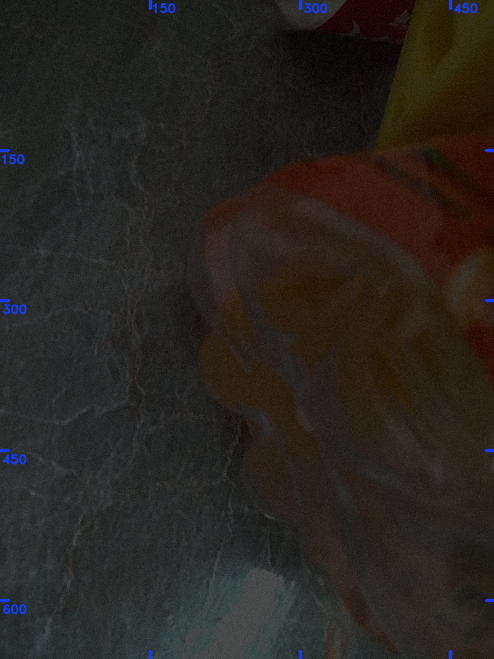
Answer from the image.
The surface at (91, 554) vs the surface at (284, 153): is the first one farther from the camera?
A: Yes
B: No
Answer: B
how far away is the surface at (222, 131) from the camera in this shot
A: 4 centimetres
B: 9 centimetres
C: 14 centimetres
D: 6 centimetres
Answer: B
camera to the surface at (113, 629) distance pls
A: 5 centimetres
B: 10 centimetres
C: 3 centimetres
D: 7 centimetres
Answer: D
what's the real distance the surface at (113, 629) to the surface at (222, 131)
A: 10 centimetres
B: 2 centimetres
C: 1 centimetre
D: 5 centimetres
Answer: A
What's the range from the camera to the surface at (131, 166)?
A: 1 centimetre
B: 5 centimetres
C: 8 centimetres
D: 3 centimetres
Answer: C
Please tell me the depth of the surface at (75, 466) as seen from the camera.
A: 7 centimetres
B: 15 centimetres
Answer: A
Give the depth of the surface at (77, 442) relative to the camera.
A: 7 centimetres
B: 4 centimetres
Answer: A
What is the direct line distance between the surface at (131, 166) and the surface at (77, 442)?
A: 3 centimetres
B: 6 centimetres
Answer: B
